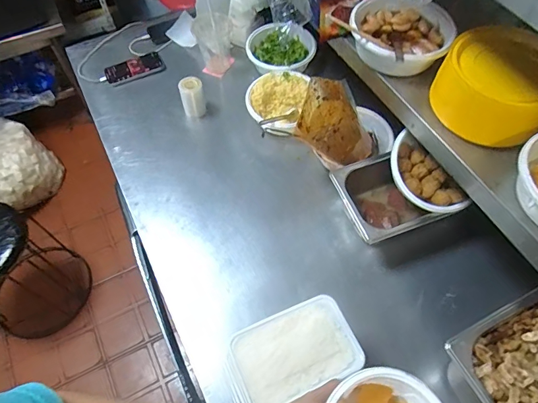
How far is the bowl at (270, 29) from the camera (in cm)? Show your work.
Edge pixels: (245, 48), (316, 48)
Physical span: about 18.1 cm
Span in pixels = 316 - 245 = 71 px
Focal length: about 400 px
Depth = focal length * physical span / span in pixels = 400 * 18.1 / 71 = 102.0 cm
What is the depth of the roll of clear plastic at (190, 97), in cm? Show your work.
Edge pixels: (188, 76), (197, 118)
Physical span: about 9.9 cm
Span in pixels = sqrt((197 - 188)^2 + (118 - 76)^2) = 43 px
Depth = focal length * physical span / span in pixels = 400 * 9.9 / 43 = 92.1 cm
